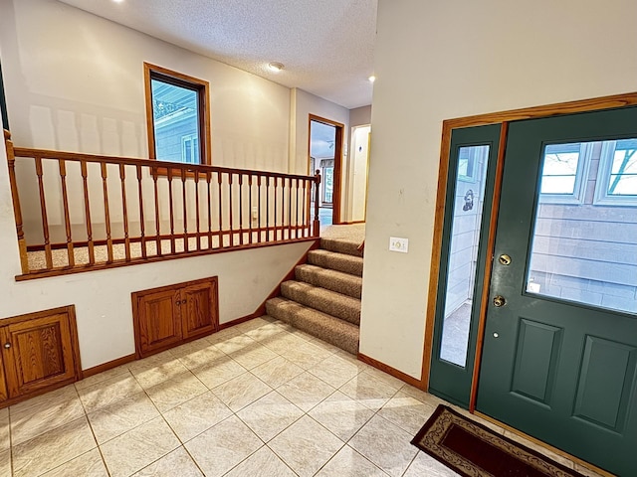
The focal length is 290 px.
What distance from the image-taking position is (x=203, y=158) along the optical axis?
13.2 feet

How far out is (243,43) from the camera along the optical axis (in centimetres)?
339

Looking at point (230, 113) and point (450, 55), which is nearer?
point (450, 55)

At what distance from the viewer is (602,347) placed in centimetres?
158

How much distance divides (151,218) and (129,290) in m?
1.35

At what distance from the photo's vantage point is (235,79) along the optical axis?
4.15 meters

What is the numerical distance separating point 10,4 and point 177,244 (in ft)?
8.38

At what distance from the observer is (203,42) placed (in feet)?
11.2

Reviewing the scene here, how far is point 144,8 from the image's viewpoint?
279 cm

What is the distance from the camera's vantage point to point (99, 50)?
120 inches

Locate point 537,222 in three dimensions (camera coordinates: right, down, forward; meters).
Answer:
(1.32, -0.10, 1.74)

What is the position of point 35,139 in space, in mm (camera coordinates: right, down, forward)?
(-2736, -957, 2785)

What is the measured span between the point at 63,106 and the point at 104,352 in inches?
96.6

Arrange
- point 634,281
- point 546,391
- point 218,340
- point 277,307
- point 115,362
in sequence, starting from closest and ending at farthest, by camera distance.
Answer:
point 634,281
point 546,391
point 115,362
point 218,340
point 277,307

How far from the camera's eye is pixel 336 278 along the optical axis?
354 cm

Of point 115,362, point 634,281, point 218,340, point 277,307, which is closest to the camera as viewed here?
point 634,281

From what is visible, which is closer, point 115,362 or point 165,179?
point 115,362

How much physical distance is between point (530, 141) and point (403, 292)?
1330 millimetres

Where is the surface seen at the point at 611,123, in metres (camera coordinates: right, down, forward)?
(1.50, -0.59, 1.47)

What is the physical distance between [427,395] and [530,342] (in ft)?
2.84

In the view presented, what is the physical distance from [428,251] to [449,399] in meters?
1.13

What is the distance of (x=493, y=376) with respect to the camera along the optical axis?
6.45ft

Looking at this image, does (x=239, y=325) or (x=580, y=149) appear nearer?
(x=580, y=149)
